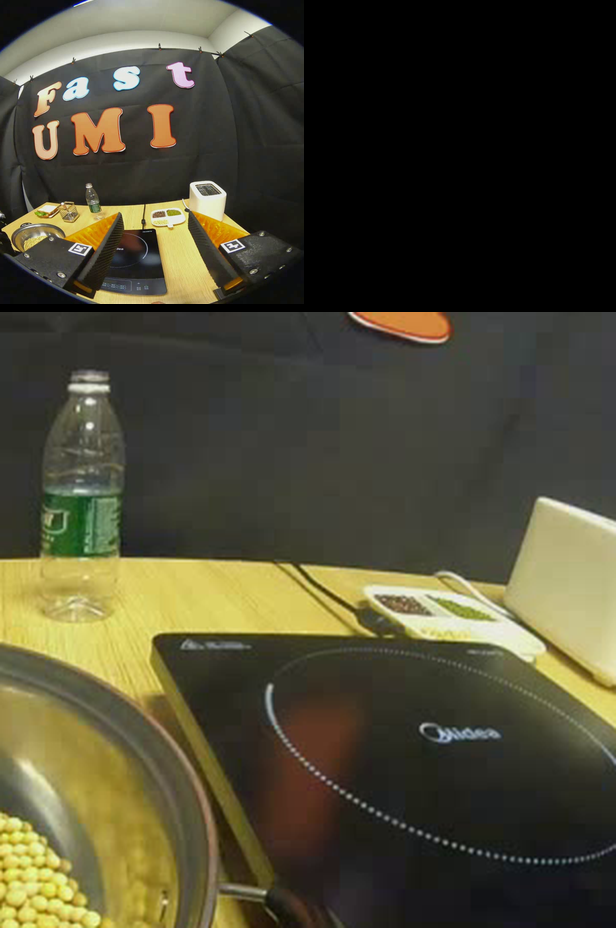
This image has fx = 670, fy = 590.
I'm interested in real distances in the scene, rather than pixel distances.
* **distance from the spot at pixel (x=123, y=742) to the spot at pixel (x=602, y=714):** 46.6 centimeters
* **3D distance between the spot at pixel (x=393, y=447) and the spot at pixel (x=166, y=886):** 79.7 centimeters
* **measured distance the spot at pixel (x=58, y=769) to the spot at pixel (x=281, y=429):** 66.2 centimeters
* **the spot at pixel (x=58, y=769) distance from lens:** 23.6 centimeters
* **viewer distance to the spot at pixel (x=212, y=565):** 74.4 centimeters
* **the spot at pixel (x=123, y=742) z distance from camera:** 22.3 centimeters
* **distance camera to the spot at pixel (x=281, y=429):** 80.0 centimeters
